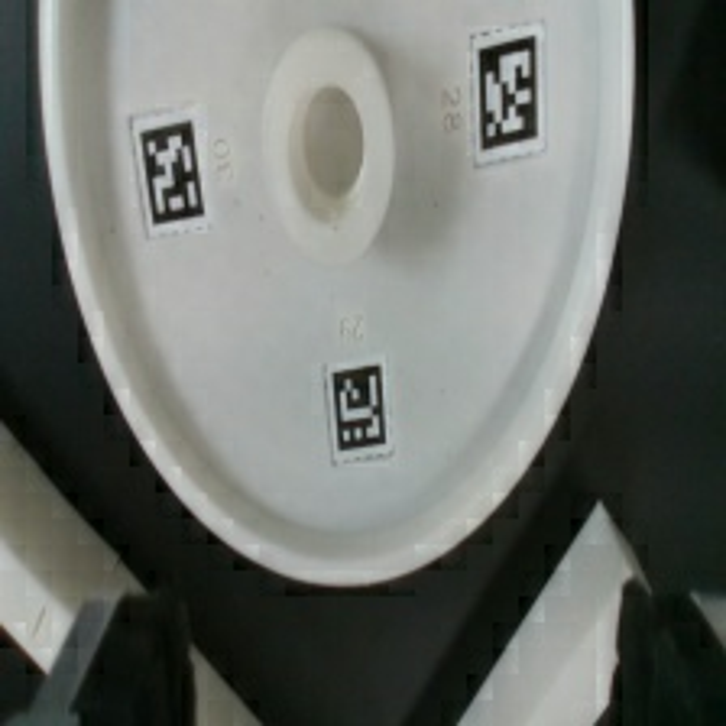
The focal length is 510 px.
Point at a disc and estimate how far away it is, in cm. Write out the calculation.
Location: (325, 348)
Endpoints: (79, 293), (601, 293)
Span in the image = 601 - 79 = 522 px
Physical span ≈ 19.5 cm
Depth = focal length × physical span / span in the image = 510 × 19.5 / 522 = 19.1 cm
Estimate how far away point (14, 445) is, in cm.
22.1
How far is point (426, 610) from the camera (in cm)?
23.2
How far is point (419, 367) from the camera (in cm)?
20.8
